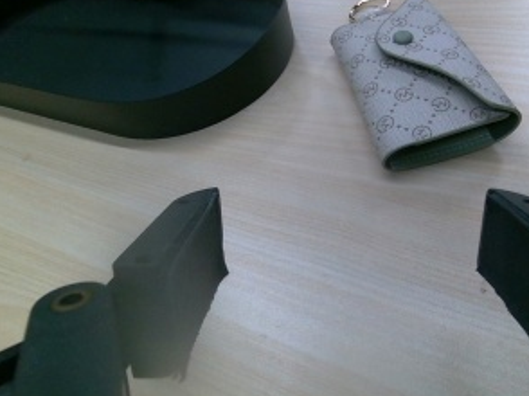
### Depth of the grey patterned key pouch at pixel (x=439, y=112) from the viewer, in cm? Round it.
18cm

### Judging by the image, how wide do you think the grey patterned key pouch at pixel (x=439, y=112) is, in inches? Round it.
2in

